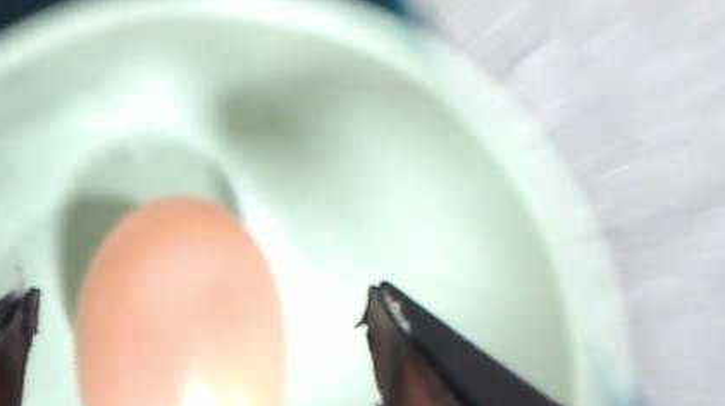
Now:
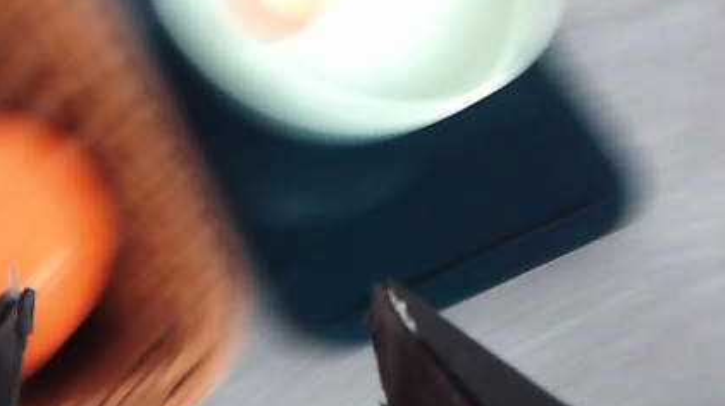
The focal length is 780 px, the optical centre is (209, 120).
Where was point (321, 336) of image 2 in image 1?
out of view
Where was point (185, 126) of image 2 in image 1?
out of view
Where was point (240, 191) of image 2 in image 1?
out of view
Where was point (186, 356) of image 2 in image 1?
out of view
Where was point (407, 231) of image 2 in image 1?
out of view
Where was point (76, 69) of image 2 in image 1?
out of view
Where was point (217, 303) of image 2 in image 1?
out of view
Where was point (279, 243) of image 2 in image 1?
out of view
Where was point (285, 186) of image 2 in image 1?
out of view
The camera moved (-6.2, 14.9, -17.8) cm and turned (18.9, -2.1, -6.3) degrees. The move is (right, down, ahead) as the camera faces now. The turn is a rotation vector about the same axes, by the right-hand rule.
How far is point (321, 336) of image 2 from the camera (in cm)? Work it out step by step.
In image 1: out of view, so can't triangulate
Estimated depth: about 28.1 cm
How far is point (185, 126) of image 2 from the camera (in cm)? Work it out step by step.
In image 1: out of view, so can't triangulate
Estimated depth: about 30.9 cm
